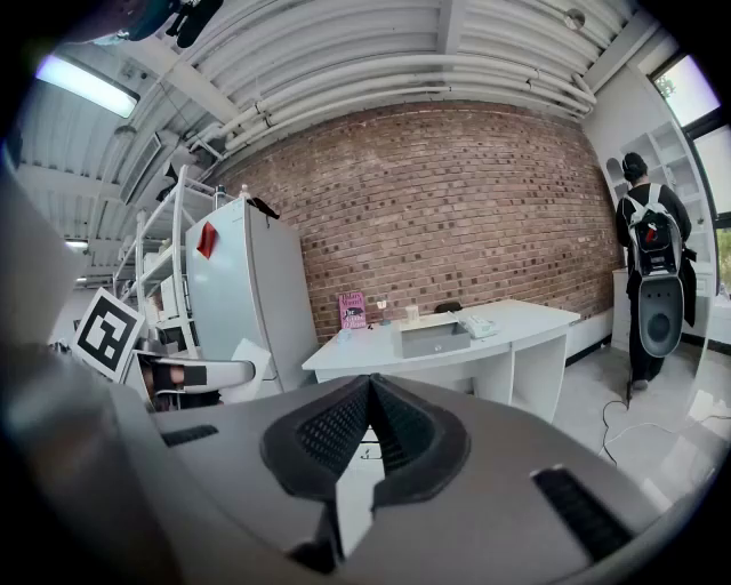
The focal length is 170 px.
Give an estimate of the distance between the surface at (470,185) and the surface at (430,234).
Around 50.7cm, point to point.
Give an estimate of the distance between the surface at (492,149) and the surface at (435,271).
Around 117.0cm, point to point.
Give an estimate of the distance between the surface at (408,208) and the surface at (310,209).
Around 73.2cm, point to point.
